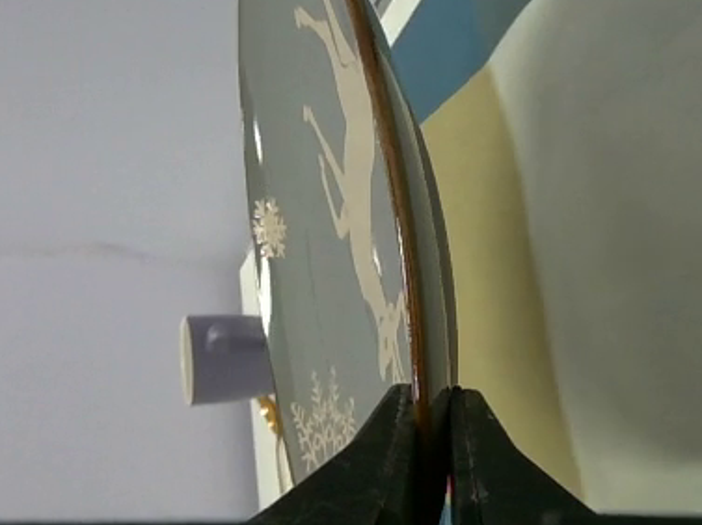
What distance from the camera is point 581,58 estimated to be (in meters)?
0.253

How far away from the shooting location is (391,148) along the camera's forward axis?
0.434ft

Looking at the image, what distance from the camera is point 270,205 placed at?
0.960 ft

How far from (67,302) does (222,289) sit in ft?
0.627

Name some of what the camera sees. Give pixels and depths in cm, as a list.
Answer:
- gold-edged plate (319,170): 23.0 cm

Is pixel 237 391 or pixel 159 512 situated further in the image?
pixel 159 512

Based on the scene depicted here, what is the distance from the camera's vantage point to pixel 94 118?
25.59 inches

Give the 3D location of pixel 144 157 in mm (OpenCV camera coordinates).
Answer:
(-194, -99, 728)

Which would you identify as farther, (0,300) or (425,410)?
(0,300)

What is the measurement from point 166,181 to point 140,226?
5.15 inches

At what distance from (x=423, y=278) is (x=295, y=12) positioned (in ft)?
0.389

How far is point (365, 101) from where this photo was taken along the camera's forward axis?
0.584ft

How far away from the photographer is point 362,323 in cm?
21.0

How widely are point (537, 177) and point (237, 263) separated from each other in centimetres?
79.1

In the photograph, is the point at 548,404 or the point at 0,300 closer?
the point at 548,404

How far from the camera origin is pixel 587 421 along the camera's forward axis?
0.826 feet

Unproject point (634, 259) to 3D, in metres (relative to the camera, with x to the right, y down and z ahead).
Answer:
(0.093, -0.001, 0.233)

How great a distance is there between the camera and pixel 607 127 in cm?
24.3
